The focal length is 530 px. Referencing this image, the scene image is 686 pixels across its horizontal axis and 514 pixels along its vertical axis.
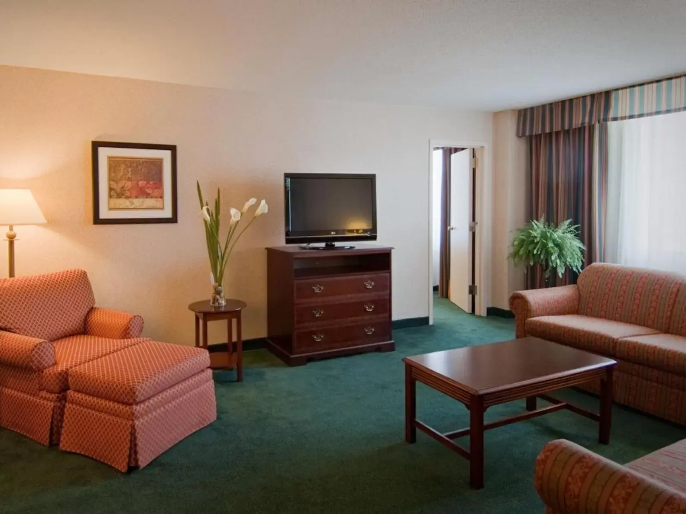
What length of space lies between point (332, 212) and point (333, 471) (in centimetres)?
260

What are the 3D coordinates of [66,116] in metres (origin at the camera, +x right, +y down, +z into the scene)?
(-2.06, -1.05, 3.92)

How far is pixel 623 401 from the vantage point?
333cm

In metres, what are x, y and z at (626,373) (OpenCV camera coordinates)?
(1.76, 0.72, 3.30)

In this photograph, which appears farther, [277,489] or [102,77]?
[102,77]

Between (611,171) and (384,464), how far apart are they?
151 inches

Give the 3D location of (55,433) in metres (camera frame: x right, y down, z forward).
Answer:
(-1.55, 0.96, 2.83)

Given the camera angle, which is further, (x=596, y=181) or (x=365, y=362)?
(x=596, y=181)

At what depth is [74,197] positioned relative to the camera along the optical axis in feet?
13.1

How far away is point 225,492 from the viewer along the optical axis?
236 centimetres

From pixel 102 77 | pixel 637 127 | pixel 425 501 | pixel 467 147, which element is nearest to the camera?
pixel 425 501

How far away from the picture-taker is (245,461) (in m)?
2.66

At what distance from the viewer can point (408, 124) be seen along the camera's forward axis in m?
5.42

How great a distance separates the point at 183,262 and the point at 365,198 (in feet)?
5.59

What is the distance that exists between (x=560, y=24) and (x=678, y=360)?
2.01 meters

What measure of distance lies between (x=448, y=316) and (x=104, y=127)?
404cm

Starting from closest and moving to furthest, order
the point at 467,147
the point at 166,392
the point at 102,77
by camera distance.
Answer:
the point at 166,392, the point at 102,77, the point at 467,147

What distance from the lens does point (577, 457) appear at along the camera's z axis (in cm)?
143

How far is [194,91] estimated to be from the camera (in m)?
4.38

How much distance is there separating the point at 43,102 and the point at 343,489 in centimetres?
341

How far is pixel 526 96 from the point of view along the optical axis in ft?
16.4

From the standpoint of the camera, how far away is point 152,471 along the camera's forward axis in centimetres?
255
